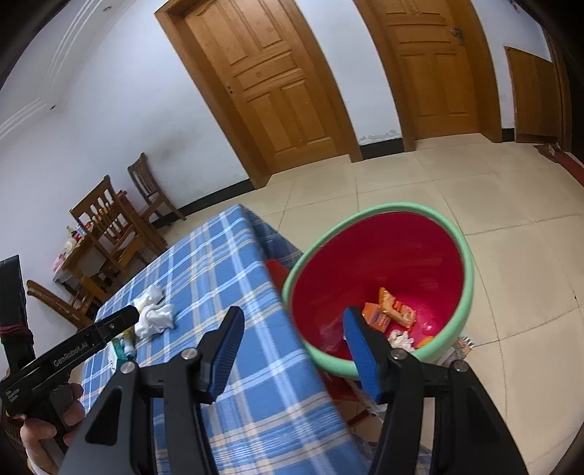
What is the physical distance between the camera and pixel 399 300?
0.415 m

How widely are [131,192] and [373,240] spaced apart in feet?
9.563

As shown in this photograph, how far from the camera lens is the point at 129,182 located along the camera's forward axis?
6.781ft

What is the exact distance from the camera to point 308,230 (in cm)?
126.1

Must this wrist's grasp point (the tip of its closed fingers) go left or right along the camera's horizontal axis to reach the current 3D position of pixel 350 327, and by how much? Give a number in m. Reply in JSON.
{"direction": "right", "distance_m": 0.026}

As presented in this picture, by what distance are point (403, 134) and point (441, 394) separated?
5.851 ft

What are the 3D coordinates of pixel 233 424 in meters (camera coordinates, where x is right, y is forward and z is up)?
(-0.055, 0.160, -0.159)

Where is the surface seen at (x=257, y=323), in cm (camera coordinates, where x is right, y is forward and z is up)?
(-3.9, 23.7, -7.6)

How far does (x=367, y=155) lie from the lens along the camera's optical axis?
1549mm

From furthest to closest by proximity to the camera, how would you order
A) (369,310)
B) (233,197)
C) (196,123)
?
(233,197) > (196,123) > (369,310)

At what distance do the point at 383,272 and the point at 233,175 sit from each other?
1844mm

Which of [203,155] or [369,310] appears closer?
[369,310]

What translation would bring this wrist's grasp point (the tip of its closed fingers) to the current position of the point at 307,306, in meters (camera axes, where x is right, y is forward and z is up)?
(0.021, 0.202, -0.043)

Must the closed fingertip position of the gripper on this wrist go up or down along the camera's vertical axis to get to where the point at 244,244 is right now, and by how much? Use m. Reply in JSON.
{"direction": "up", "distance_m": 0.051}

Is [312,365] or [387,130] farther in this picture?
[387,130]

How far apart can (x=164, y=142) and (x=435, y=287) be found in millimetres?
2297

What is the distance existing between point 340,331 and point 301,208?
3.710 ft

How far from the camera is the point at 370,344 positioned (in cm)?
8.0

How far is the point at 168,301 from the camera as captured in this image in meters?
0.342

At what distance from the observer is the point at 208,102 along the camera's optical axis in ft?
4.575

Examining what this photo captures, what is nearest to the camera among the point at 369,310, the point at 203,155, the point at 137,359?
the point at 137,359

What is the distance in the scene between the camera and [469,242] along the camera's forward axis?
74.5 cm

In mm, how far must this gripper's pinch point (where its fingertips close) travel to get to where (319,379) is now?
85

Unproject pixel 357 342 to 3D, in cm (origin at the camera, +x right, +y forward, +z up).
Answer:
(2.8, 8.9, -3.8)

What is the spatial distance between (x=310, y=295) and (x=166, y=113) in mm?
2080

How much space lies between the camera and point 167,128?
5.191 feet

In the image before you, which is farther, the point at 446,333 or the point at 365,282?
the point at 365,282
